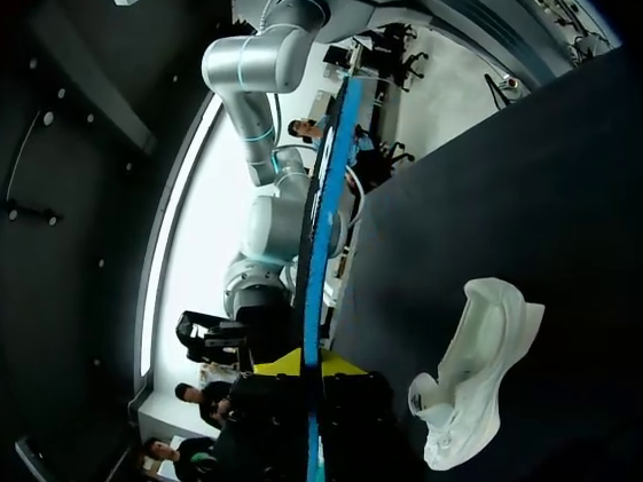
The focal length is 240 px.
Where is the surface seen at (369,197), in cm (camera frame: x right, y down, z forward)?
(20.4, -18.5, 100.1)

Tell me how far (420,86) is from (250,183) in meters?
2.54

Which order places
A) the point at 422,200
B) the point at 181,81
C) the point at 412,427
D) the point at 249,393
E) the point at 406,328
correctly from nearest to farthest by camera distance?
the point at 249,393
the point at 412,427
the point at 406,328
the point at 422,200
the point at 181,81

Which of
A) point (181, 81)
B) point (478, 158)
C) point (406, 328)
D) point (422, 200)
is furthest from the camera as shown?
point (181, 81)

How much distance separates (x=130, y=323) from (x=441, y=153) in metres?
3.54

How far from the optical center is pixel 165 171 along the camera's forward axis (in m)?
2.56

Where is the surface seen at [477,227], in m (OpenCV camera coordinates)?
(0.281, -0.029, 0.371)

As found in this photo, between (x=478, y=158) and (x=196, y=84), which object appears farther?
(x=196, y=84)

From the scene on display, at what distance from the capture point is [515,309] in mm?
199

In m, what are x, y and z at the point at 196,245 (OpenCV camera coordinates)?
(-1.654, 0.042, 2.915)

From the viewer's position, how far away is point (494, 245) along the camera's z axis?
32.1 cm

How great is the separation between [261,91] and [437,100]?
2.30 meters

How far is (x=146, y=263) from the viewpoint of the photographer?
238.9 centimetres

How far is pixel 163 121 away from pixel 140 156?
646 millimetres

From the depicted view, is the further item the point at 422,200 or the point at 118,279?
the point at 118,279

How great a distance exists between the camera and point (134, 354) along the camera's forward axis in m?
2.25

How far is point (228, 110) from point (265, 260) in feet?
1.13

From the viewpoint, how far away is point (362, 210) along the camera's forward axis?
3.406ft

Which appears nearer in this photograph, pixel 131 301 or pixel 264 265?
pixel 264 265

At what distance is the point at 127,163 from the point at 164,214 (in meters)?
0.92

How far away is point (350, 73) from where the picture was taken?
306.0 centimetres

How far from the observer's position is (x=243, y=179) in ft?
10.15

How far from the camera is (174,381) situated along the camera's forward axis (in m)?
2.68
